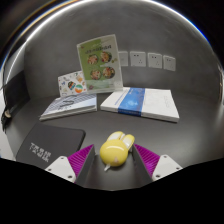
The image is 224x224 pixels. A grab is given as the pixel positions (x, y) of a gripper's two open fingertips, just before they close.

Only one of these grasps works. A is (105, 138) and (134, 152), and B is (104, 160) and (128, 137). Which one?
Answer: A

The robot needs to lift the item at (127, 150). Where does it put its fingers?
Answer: [[101, 142], [135, 153]]

